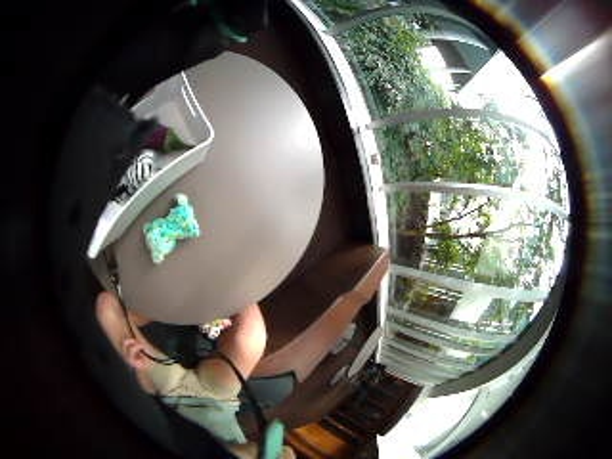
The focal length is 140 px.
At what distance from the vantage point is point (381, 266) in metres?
1.196

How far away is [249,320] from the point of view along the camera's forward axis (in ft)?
1.302

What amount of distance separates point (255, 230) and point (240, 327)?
320 millimetres

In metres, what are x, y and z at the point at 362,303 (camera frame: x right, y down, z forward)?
(0.445, 0.708, 1.097)

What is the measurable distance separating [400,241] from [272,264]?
1829 millimetres

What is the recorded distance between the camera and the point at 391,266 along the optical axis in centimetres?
195.9

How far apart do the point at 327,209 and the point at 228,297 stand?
1.122 m

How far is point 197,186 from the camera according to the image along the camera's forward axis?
305mm

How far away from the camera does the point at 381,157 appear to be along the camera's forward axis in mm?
1394

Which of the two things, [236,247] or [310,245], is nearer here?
[236,247]

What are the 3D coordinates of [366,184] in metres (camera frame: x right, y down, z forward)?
(0.481, -0.317, 1.183)

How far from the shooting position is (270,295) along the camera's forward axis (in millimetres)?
992

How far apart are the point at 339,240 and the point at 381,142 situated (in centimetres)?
113.6

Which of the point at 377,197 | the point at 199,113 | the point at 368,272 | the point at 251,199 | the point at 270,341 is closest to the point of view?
the point at 199,113

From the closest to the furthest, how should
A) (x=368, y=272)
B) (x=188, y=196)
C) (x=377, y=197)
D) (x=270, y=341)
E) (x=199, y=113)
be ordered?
(x=199, y=113) < (x=188, y=196) < (x=270, y=341) < (x=368, y=272) < (x=377, y=197)

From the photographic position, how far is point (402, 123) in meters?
1.029

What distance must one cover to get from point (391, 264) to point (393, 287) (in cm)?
61.4

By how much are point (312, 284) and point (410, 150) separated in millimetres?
1517

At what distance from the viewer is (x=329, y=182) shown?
1.362 meters

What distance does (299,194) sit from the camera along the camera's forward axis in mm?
524

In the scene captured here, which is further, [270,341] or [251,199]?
[270,341]

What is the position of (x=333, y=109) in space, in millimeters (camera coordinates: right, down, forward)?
(228, -1103, 1193)

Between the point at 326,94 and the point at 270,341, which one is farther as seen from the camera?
the point at 326,94
